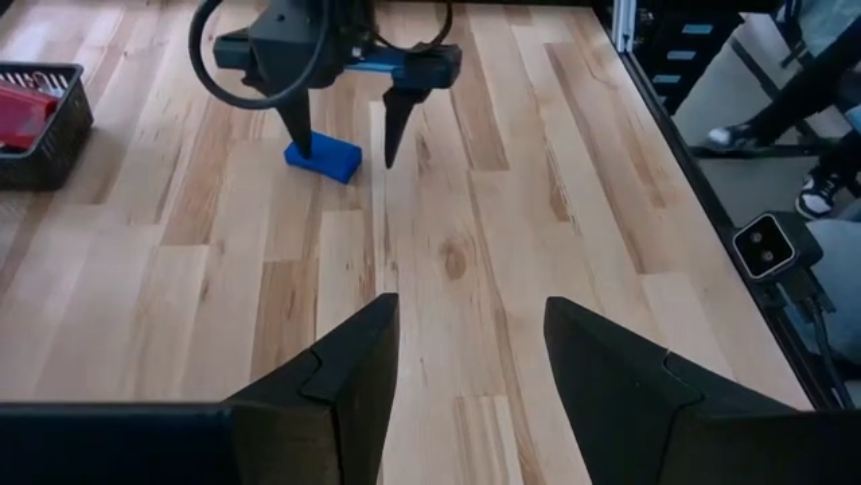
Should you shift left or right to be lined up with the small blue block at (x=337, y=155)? left
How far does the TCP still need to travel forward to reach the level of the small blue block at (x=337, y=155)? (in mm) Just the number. 298
